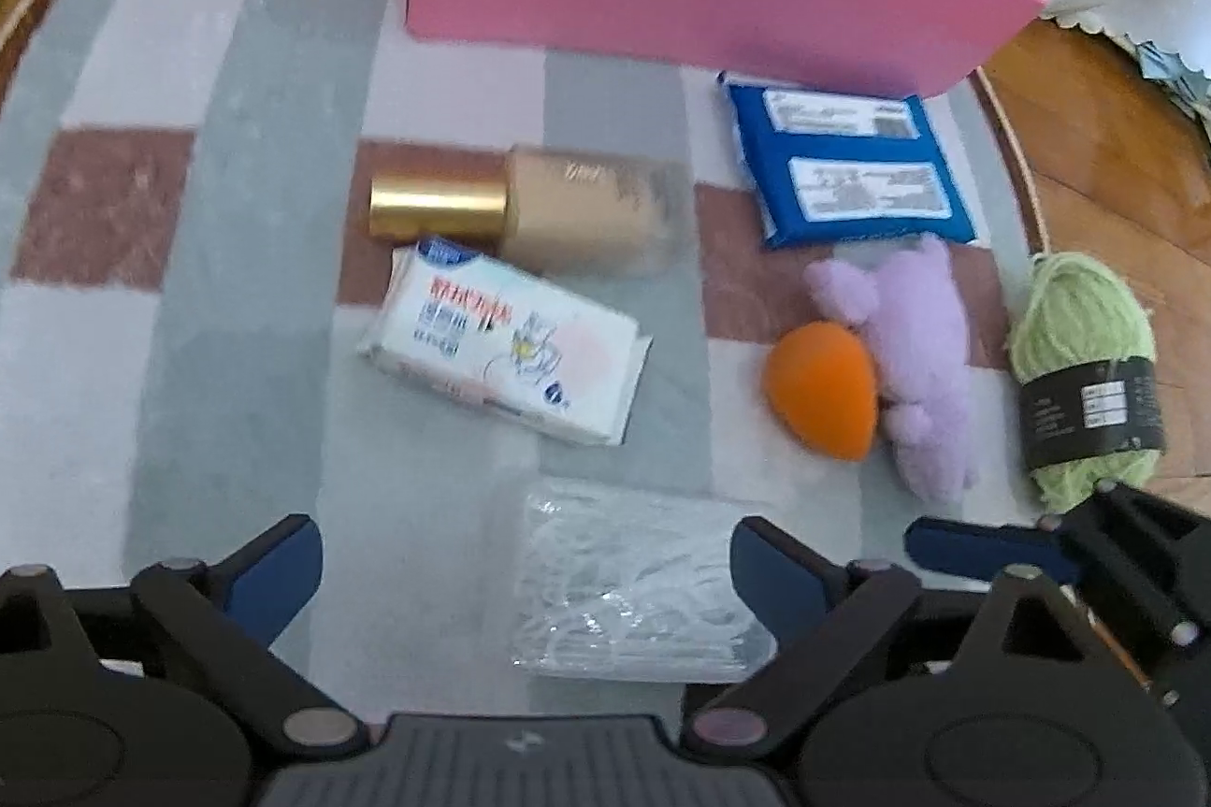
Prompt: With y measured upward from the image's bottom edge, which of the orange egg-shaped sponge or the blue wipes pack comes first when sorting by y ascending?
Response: the orange egg-shaped sponge

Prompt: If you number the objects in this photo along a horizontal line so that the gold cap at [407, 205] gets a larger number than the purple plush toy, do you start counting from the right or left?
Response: right

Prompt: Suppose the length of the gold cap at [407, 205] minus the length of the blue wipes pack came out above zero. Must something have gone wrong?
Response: yes

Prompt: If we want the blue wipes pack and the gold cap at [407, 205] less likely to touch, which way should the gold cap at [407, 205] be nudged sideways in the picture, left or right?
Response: left

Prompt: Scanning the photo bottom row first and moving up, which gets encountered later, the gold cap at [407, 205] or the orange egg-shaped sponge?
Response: the gold cap

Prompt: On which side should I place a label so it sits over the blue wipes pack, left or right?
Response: right

